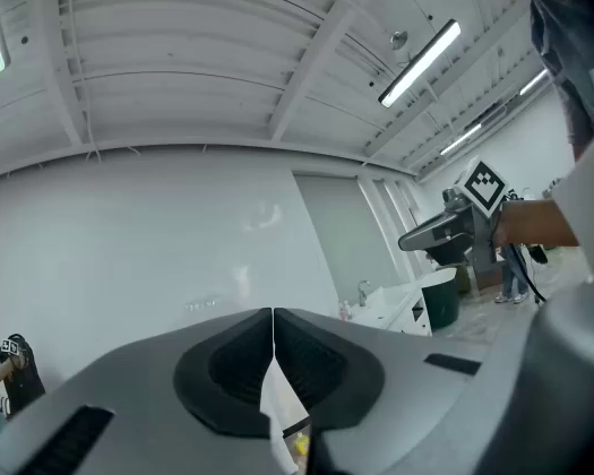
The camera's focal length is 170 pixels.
From where the picture was taken, the spot at (194, 108) is about 108.4 cm away.
Seen from the camera, the spot at (211, 105) lies at a depth of 114.3 cm.
In this photo, of the spot at (194, 260) and the spot at (300, 283), the one closer to the camera is the spot at (194, 260).
The actual distance between the spot at (211, 105) and the spot at (194, 108) is close to 15.4 cm.
